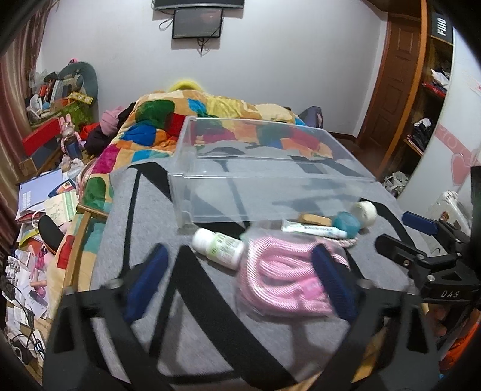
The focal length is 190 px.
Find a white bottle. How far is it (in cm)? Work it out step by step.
Position in the image: (218, 247)
Opposite edges: (211, 261), (221, 233)
Apparent span = sqrt((221 - 211)^2 + (261 - 233)^2) = 30 px
True span: about 2.8 cm
Depth = focal length * true span / apparent span = 190 * 2.8 / 30 = 17.7 cm
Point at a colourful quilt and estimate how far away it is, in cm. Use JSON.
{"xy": [175, 124], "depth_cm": 64.4}
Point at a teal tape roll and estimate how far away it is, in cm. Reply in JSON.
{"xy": [347, 223], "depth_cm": 20.8}
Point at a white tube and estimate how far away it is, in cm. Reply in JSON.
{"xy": [313, 230], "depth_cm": 20.5}
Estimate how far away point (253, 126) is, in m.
0.293
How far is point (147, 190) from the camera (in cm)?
23.8
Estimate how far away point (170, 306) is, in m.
0.134
